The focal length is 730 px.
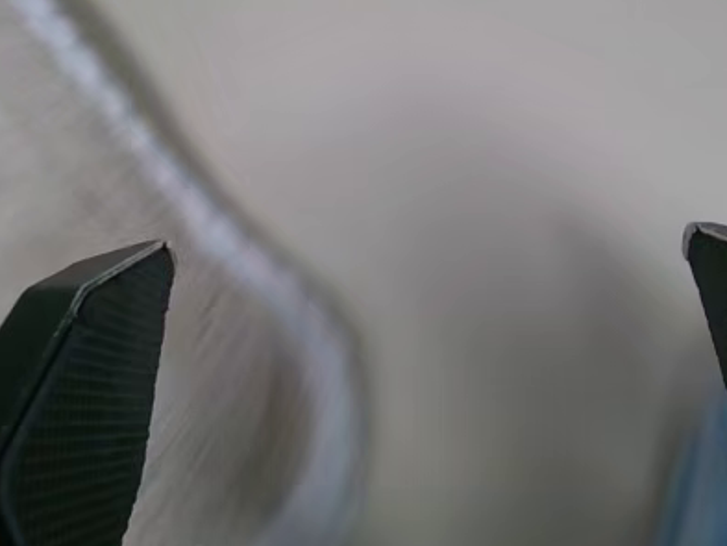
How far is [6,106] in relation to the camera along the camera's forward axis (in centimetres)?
16.9

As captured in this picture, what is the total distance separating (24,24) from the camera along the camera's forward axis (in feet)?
0.610

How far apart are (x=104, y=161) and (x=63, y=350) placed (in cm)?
10.6

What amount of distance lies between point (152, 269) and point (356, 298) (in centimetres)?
6.6

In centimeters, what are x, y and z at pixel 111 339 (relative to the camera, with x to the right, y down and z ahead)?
(-2.7, 0.7, 8.0)

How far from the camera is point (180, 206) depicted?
160mm

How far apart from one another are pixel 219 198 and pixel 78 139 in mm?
37

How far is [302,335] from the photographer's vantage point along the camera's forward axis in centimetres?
14.9

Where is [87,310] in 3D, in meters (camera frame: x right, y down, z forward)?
(-0.028, 0.004, 0.074)

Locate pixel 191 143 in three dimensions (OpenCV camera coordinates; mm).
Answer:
(-40, -31, 170)

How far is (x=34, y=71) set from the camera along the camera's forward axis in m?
0.177

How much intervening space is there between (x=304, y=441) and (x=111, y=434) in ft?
0.212

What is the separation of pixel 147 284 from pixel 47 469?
3.2 centimetres

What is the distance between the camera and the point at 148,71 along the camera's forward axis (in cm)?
18.2

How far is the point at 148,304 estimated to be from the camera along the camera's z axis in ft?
0.308

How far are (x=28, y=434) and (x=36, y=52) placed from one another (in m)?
0.148

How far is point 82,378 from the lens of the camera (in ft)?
0.236

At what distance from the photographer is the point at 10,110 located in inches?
6.65
